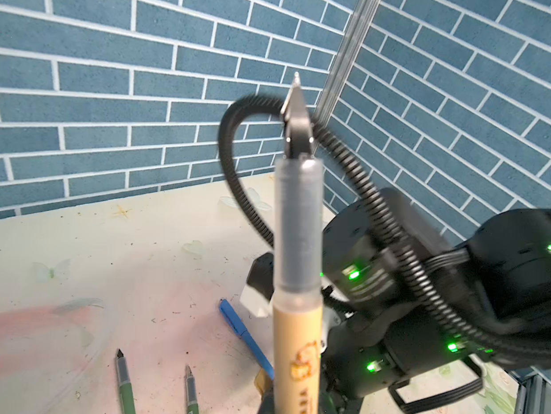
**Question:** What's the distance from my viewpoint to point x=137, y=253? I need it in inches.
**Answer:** 18.5 in

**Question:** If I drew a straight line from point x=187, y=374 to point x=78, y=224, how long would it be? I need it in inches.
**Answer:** 11.1 in

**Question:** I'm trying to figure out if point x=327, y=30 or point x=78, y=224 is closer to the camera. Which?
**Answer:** Point x=78, y=224

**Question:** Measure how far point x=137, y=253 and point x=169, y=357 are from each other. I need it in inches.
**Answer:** 6.6 in

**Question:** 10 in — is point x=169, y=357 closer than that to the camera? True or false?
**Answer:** False

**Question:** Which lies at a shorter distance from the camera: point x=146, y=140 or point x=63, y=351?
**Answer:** Point x=63, y=351

